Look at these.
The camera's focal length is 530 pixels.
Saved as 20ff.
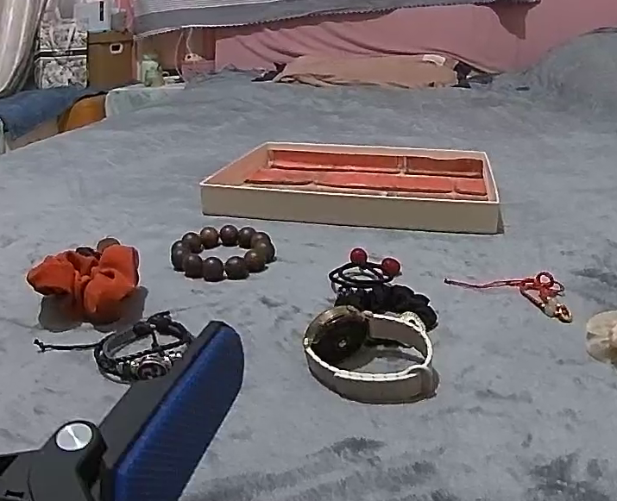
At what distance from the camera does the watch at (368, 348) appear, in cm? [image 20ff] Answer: approx. 35.3cm
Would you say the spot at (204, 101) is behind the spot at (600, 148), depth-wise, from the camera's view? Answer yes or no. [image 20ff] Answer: yes
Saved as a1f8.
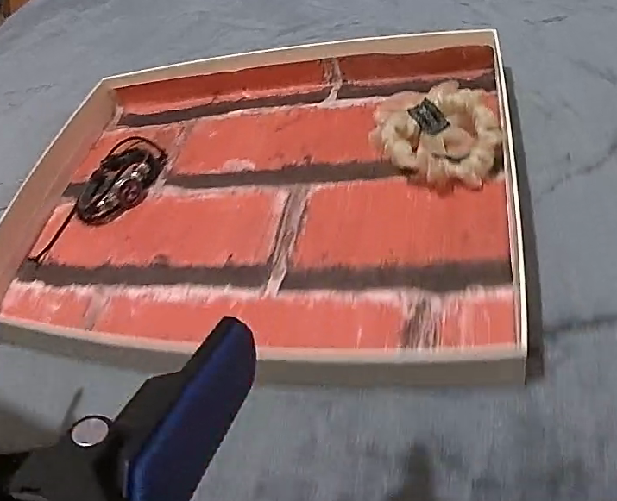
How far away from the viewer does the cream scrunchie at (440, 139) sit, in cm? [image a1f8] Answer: approx. 28.8cm
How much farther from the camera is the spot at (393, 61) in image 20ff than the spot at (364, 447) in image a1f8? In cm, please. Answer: 174.3cm
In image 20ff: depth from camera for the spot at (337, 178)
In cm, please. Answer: approx. 74.0cm
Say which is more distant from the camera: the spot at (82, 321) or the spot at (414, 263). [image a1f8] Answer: the spot at (82, 321)
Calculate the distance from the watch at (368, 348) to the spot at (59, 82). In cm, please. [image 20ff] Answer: approx. 232.6cm
